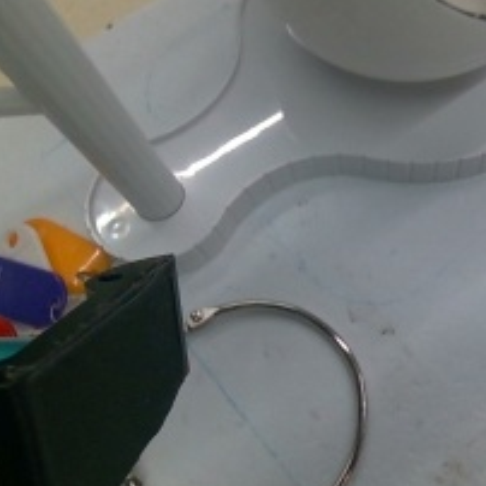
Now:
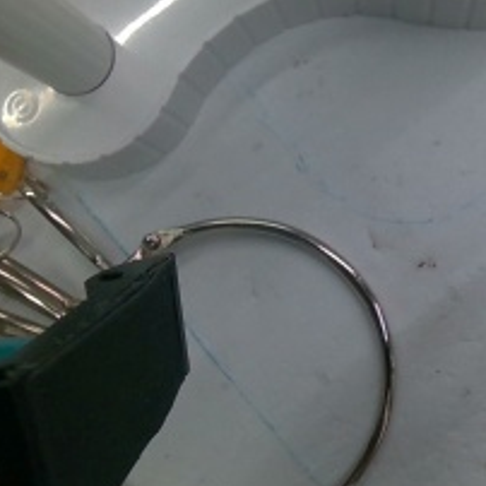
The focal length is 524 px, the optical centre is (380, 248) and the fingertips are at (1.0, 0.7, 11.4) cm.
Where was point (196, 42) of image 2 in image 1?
[238, 188]
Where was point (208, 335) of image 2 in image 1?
[230, 386]
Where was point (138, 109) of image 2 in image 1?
[197, 228]
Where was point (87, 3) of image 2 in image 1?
[173, 164]
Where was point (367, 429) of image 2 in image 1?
[346, 453]
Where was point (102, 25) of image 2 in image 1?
[178, 179]
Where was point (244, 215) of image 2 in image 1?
[261, 298]
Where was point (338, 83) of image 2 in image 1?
[328, 215]
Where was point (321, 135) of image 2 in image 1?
[316, 248]
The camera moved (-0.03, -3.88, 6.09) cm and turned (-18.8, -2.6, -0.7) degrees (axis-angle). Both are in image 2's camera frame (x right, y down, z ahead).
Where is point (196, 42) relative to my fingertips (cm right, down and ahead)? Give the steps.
Same point in image 1: (238, 188)
Lens distortion: small
Corrected for the turn = (238, 188) rotated by (18.8, 2.6, 0.7) degrees = (253, 0)
Disparity in x = 253 - 196 = 57 px
Pixels from centre = 253 - 380 = -127 px
Depth = (focal length * move right - pixels from centre * move ahead) / disparity = (524 * (-0.03) - (-127) * 6.09) / 57 = (-15.72 - (-773.43)) / 57 = 757.71 / 57 = 13.3 cm
Right of the camera = (x - centre x) * depth / focal length = (196 - 380) * 13.3 / 524 = -4.7 cm
Down from the camera = (y - centre y) * depth / focal length = (42 - 248) * 13.3 / 524 = -5.2 cm
From the fingertips = (right, down, depth) - fingertips = (-4.7, -5.2, 13.3) - (1.0, 0.7, 11.4) = (-5.7, -5.9, 1.9) cm
Between the fingers? no
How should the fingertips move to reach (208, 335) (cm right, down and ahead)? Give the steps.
Same point in image 1: (230, 386)
Lens distortion: small
Corrected for the turn = (230, 386) rotated by (18.8, 2.6, 0.7) degrees = (259, 209)
Disparity in y = 209 - 335 = -126 px
Pixels from centre = 209 - 248 = -39 px
Depth = (focal length * move down - pixels from centre * move ahead) / disparity = (524 * (-3.88) - (-39) * 6.09) / (-126) = (-2033.12 - (-237.51)) / (-126) = -1795.61 / (-126) = 14.3 cm
Right of the camera = (x - centre x) * depth / focal length = (208 - 380) * 14.3 / 524 = -4.7 cm
Down from the camera = (y - centre y) * depth / focal length = (335 - 248) * 14.3 / 524 = 2.4 cm
From the fingertips = (right, down, depth) - fingertips = (-4.7, 2.4, 14.3) - (1.0, 0.7, 11.4) = (-5.7, 1.7, 2.9) cm
Between the fingers? no
